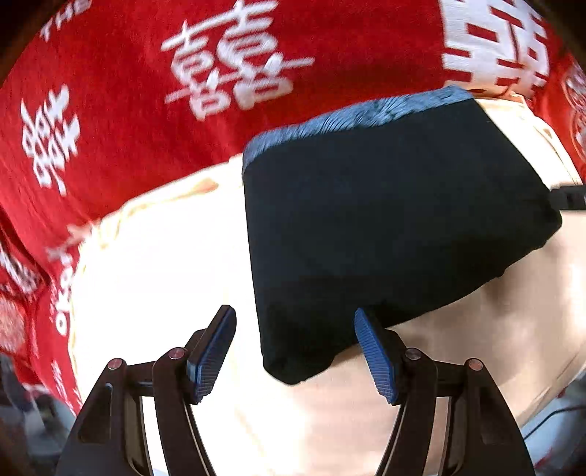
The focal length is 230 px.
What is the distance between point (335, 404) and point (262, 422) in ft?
0.278

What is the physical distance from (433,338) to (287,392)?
6.17 inches

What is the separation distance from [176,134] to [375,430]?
452mm

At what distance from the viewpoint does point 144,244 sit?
308 mm

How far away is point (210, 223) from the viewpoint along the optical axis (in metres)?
0.293

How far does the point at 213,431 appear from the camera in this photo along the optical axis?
19.6cm

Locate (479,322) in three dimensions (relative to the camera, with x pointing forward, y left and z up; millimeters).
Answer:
(168, -196, -77)

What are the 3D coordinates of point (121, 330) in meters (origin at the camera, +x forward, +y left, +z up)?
(0.270, 0.282, -0.132)

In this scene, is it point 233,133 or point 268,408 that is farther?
point 233,133

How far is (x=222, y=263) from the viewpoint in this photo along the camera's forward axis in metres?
0.264

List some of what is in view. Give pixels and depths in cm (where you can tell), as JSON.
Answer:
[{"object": "cream cushion", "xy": [154, 278], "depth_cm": 27.8}, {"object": "red blanket", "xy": [128, 92]}, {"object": "blue-grey waistband", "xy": [348, 117]}]

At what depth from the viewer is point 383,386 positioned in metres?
0.072

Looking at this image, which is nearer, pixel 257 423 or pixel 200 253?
pixel 257 423

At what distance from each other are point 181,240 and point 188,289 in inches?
3.04

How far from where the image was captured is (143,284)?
0.281 m

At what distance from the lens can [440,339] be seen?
17.5 centimetres

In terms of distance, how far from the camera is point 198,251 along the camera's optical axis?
278mm
